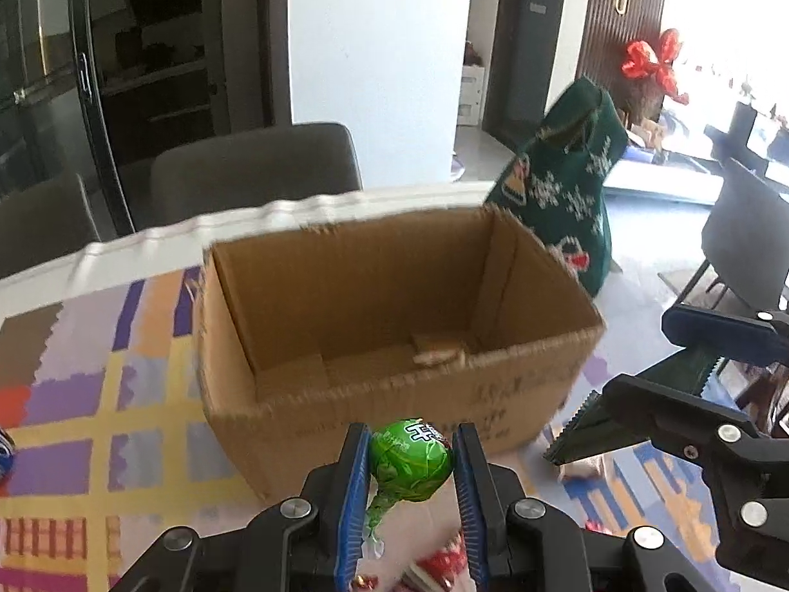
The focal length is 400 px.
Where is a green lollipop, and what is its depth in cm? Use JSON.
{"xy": [410, 458], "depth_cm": 11.0}
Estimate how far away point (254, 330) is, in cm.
31.9
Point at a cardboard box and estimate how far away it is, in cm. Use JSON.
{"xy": [313, 322], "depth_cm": 33.5}
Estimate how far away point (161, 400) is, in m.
0.33
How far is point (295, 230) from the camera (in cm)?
26.8
